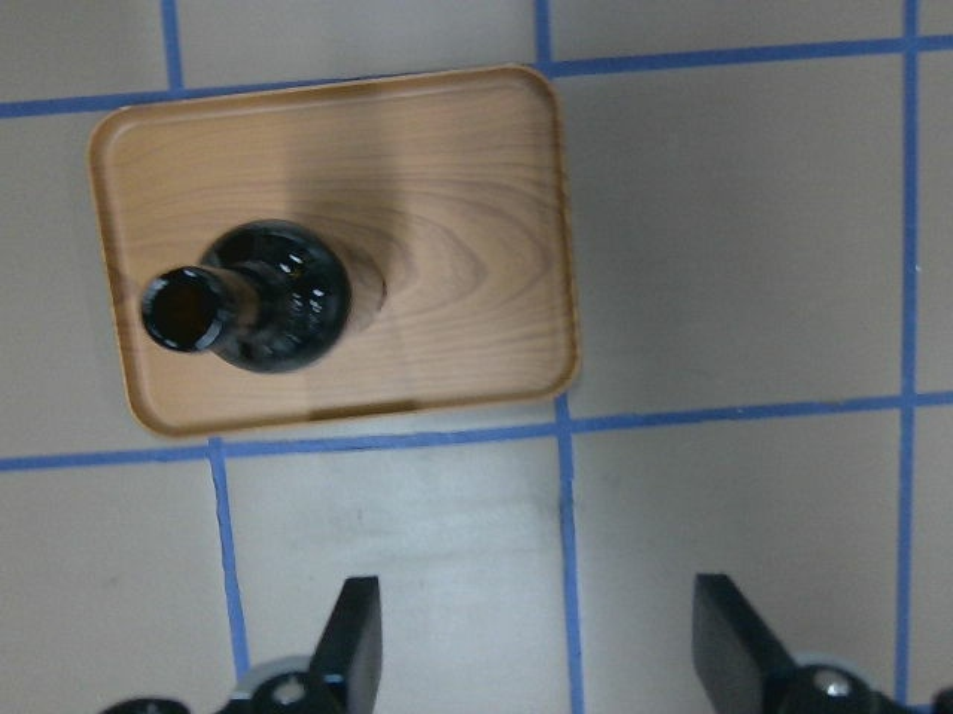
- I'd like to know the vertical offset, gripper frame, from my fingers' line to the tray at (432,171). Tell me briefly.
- 5.7 inches up relative to the gripper axis.
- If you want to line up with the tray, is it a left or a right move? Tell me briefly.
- Pretty sure it's left.
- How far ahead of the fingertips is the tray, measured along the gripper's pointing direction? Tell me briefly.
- 11.6 inches more.
